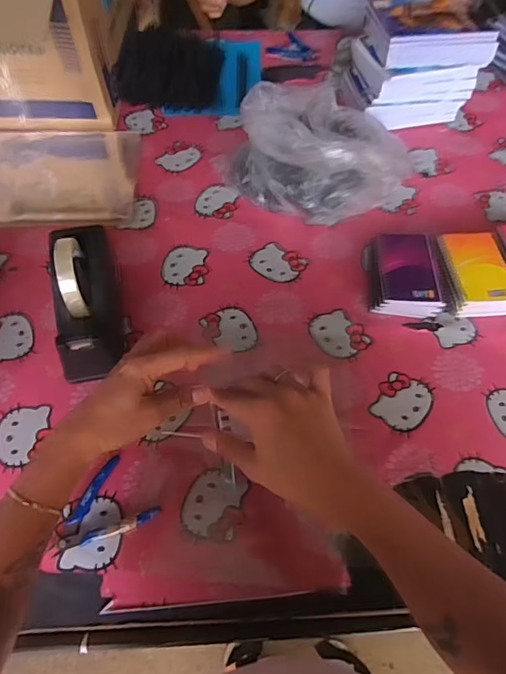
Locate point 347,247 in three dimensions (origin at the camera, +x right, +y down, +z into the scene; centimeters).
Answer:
(15.7, -14.9, 77.8)

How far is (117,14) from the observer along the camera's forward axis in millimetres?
974

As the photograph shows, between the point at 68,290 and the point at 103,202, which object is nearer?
the point at 68,290

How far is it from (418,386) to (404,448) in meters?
0.093

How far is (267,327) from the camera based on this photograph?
2.264 ft

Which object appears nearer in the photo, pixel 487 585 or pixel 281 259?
pixel 487 585

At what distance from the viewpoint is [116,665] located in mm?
1191

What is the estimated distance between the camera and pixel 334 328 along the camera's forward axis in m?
0.680

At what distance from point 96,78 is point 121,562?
79.6 cm

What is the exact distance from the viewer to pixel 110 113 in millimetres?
906

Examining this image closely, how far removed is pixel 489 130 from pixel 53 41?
0.827 metres

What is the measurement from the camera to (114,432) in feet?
1.258

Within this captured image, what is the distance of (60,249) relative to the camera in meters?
0.602

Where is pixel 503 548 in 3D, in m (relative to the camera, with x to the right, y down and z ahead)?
(0.288, 0.242, 0.532)

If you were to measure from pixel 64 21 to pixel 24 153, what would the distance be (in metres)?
0.288

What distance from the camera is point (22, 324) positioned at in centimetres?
69.3

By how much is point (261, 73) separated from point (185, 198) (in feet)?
1.509

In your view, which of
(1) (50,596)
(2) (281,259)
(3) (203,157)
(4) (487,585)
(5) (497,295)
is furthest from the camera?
(3) (203,157)

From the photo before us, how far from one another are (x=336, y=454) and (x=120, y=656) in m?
1.200

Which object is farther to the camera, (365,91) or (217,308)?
(365,91)

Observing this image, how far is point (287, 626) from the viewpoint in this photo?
50.7 cm

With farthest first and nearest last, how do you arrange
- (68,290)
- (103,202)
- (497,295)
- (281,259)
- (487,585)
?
(103,202) → (281,259) → (497,295) → (68,290) → (487,585)

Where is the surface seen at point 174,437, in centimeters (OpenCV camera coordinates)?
(-10.1, 12.9, 59.5)
